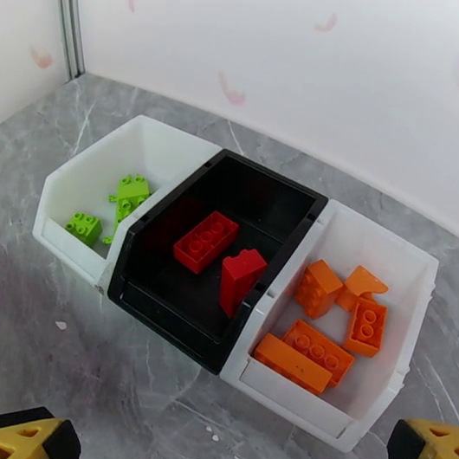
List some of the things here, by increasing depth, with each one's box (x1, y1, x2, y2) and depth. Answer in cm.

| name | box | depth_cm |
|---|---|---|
| orange toy brick | [253, 333, 333, 395] | 28.1 |
| red toy brick | [219, 249, 268, 318] | 28.5 |
| orange toy brick | [282, 320, 354, 387] | 30.0 |
| orange toy brick | [295, 260, 344, 320] | 31.0 |
| orange toy brick | [343, 298, 387, 357] | 31.8 |
| orange toy brick | [336, 266, 388, 312] | 32.9 |
| white plastic bin | [221, 200, 438, 451] | 33.6 |
| red toy brick | [174, 211, 238, 274] | 35.7 |
| green toy brick | [65, 212, 102, 247] | 36.0 |
| black plastic bin | [108, 151, 327, 374] | 37.1 |
| green toy brick | [102, 200, 134, 245] | 37.3 |
| green toy brick | [109, 174, 151, 210] | 38.7 |
| white plastic bin | [33, 116, 221, 288] | 40.5 |

